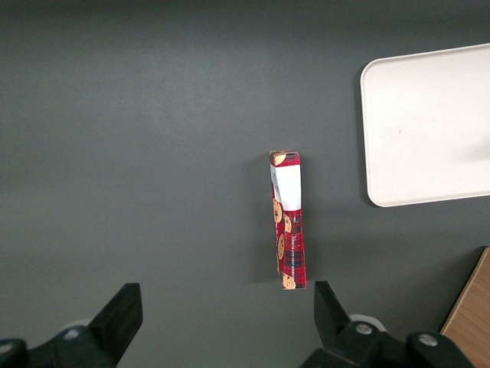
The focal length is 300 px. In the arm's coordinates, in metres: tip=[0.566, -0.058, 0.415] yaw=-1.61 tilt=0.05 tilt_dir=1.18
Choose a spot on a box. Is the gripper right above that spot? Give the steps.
Box: pixel (287, 221)
Spot straight below the gripper: (249, 183)
Offset right in the picture ≈ 0.065 m
Offset up in the picture ≈ -0.052 m
Picture right, in the arm's axes = (cos(yaw), sin(yaw)) = (cos(-1.61), sin(-1.61)) = (-0.039, -0.999)
Picture up, in the arm's axes = (-sin(yaw), cos(yaw)) = (0.999, -0.039)
Move = offset right * picture right + offset up * picture up = 0.065 * (-0.039, -0.999) + (-0.052) * (0.999, -0.039) = (-0.054, -0.063) m
New position = tip + move = (0.566, -0.058) + (-0.054, -0.063) = (0.512, -0.121) m
Length of the move = sqrt((-0.054)^2 + (-0.063)^2) = 0.083 m
Lined up (within 0.02 m)? 0.083 >= 0.02, so no
